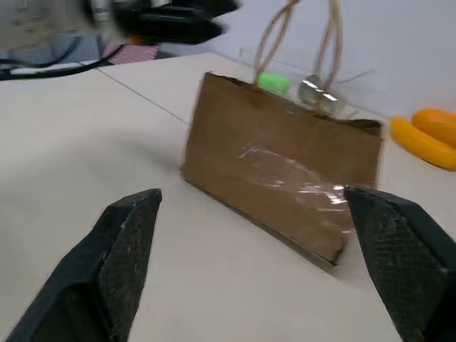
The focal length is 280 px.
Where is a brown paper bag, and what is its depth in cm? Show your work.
Location: (278, 160)
Edges: (261, 224), (297, 105)
Apparent size = √((297 - 261)² + (224 - 105)²) = 124 px
Physical size ≈ 13.1 cm
Depth = focal length × physical size / apparent size = 280 × 13.1 / 124 = 29.6 cm
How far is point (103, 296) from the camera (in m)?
0.060
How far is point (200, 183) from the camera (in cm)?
34.8
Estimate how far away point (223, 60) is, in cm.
82.2
